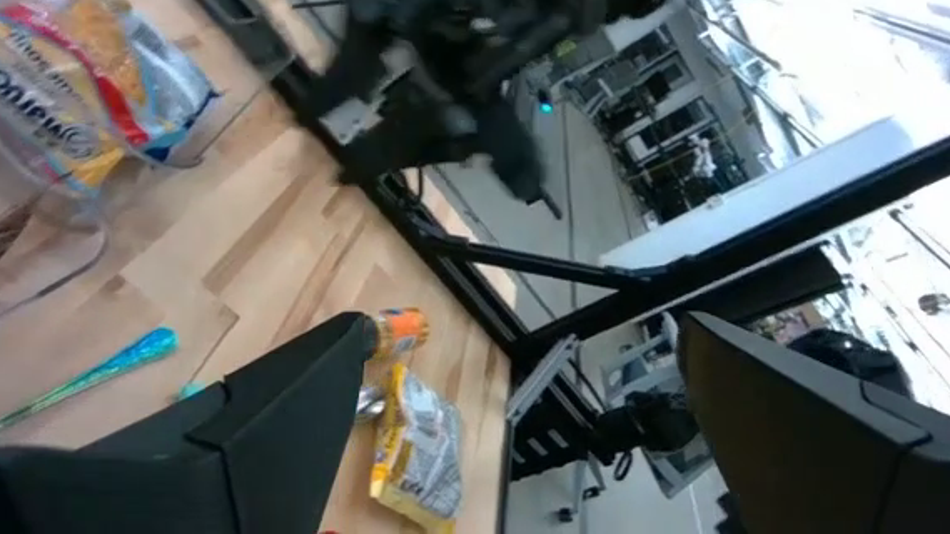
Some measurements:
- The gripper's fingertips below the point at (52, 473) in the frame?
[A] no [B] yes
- [A] no
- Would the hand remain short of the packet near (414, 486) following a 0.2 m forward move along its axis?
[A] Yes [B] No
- [A] Yes
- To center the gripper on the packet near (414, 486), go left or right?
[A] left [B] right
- [A] left
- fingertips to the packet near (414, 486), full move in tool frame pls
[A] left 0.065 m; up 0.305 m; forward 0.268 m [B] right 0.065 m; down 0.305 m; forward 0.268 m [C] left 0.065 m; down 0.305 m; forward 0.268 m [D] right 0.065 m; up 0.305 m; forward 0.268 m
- [C] left 0.065 m; down 0.305 m; forward 0.268 m
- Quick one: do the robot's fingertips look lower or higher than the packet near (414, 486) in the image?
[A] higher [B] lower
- [A] higher
